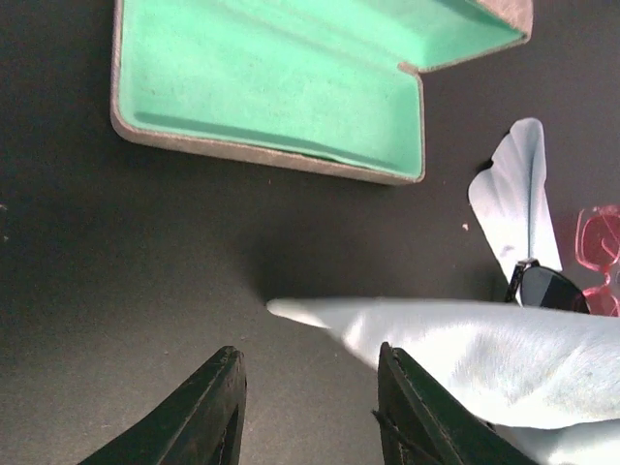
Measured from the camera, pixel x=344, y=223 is 20.5 centimetres away.
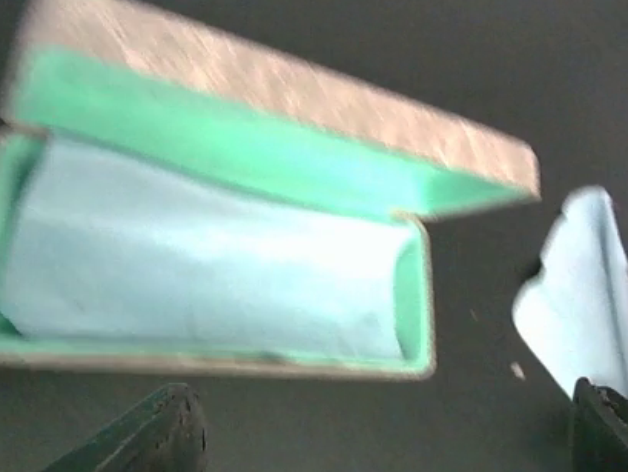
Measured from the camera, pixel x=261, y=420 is 21.8 centimetres away.
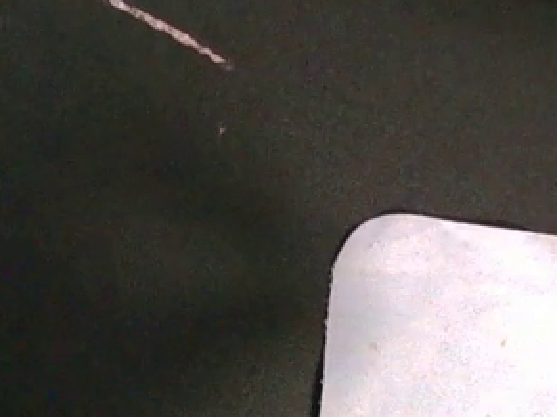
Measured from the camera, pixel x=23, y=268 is 11.0 centimetres away.
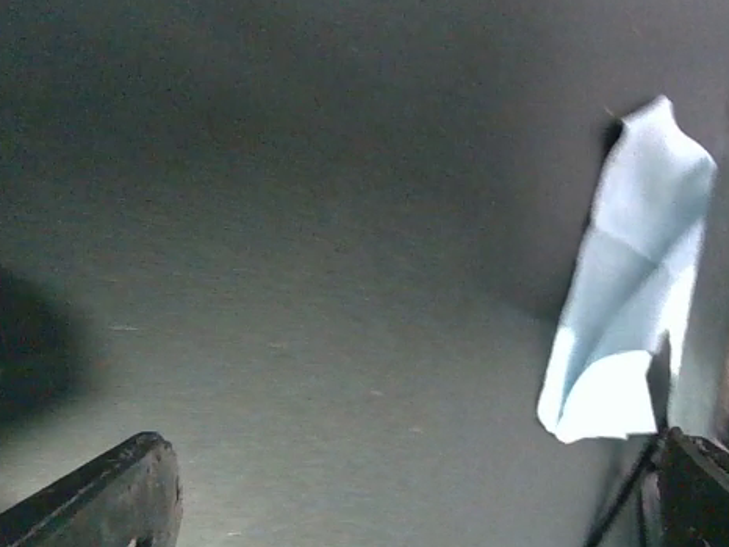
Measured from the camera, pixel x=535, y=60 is 17.4 centimetres away.
